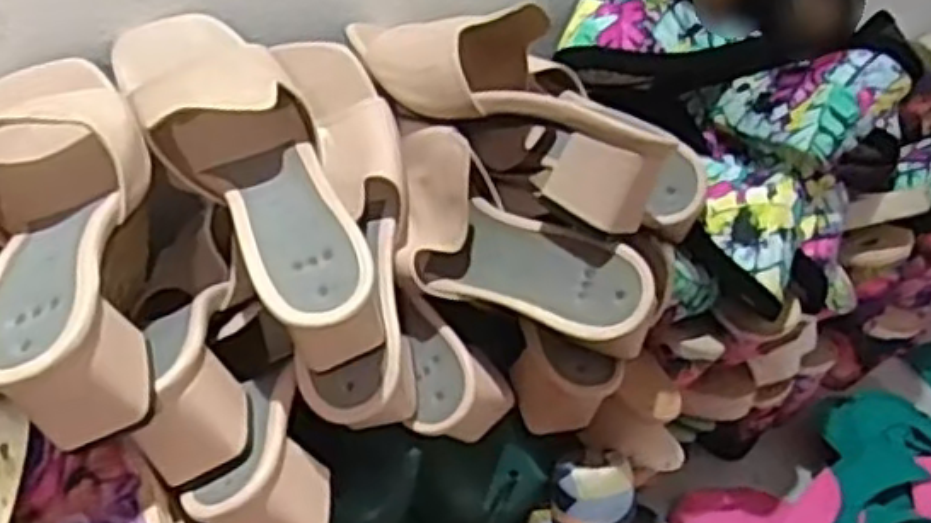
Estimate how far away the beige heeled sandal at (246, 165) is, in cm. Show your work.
Endpoints: (159, 19), (378, 348)
Physical size ≈ 21.4 cm
Size in the image = √((378 − 159)² + (348 − 19)²) = 395 px
Focal length ≈ 1010 px
Distance = focal length × physical size / size in the image = 1010 × 21.4 / 395 = 54.7 cm
